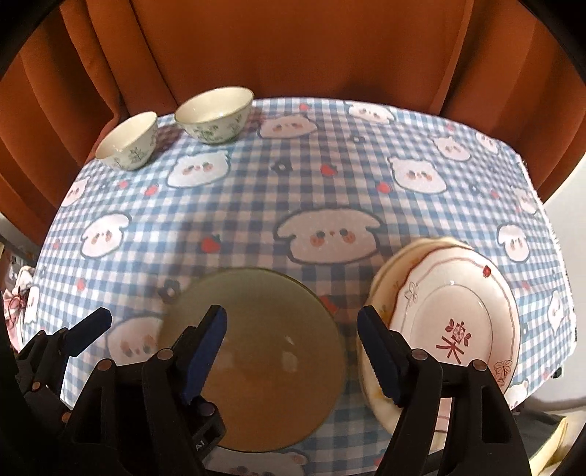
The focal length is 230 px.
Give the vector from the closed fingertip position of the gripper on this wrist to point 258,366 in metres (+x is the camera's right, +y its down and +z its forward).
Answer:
(-0.024, 0.042, 0.011)

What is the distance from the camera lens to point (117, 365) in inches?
6.96

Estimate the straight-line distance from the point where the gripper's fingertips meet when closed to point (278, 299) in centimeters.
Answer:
2.1

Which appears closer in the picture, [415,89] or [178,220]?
[178,220]

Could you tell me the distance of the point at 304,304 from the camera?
5.66 inches

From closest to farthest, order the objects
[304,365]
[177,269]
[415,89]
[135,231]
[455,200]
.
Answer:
[304,365] < [177,269] < [135,231] < [455,200] < [415,89]

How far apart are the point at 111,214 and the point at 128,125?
17.7 centimetres

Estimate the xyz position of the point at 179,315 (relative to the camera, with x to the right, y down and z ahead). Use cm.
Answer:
(-7.6, 4.3, 13.6)

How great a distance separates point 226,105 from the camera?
31.5cm

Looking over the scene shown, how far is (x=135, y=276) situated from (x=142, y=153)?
197 mm

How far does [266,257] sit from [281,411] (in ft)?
0.501

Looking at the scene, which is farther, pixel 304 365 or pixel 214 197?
pixel 214 197

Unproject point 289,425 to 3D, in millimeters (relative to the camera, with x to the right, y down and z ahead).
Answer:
(-1, 111, 113)

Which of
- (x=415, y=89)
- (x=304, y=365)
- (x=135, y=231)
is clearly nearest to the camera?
(x=304, y=365)

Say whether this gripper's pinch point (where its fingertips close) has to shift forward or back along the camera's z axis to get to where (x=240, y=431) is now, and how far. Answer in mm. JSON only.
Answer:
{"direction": "back", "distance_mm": 19}

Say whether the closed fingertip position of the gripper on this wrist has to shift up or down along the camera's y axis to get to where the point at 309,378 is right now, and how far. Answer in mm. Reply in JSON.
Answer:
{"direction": "down", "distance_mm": 45}

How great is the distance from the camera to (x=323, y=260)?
235 millimetres

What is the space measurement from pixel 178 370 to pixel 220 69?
48.4cm

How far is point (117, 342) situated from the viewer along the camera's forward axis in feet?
0.619

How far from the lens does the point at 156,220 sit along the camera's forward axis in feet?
0.858

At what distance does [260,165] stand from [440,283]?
0.887 ft

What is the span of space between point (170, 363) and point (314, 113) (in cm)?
43.9

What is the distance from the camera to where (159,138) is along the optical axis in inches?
13.92

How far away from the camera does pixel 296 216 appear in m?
0.260

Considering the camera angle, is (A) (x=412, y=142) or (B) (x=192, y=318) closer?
(B) (x=192, y=318)

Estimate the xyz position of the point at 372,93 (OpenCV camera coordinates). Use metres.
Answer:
(0.171, -0.333, 0.367)

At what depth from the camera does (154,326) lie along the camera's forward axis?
201mm
